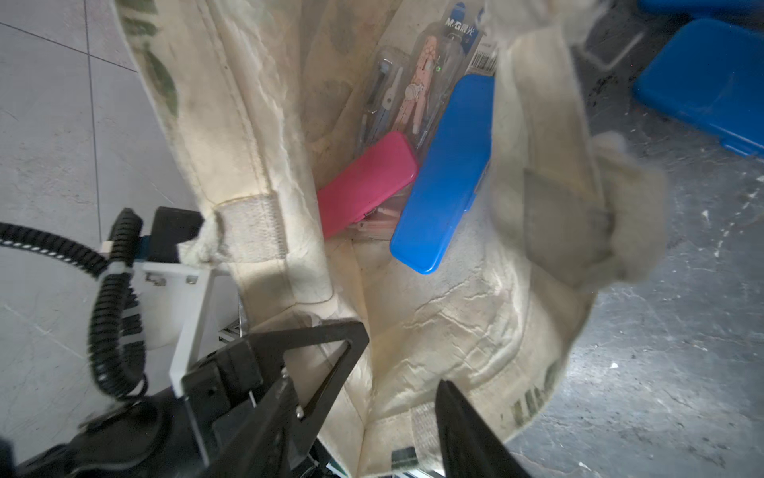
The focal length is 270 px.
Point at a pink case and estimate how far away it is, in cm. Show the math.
Position in the image: (380, 173)
Edges: (348, 166), (378, 205)
Size in pixels = sqrt((378 - 348)^2 + (205 - 166)^2) = 49 px
Real size ≈ 5.0 cm
Depth = focal length * real size / size in pixels = 270 * 5.0 / 49 = 27.6 cm
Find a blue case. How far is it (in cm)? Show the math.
Position in the image: (457, 158)
Edges: (424, 162), (477, 184)
Size in pixels = sqrt((477 - 424)^2 + (184 - 162)^2) = 57 px
Real size ≈ 4.8 cm
Depth = focal length * real size / size in pixels = 270 * 4.8 / 57 = 22.7 cm
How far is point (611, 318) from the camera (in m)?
0.221
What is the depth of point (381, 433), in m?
0.185
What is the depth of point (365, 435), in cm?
19.1
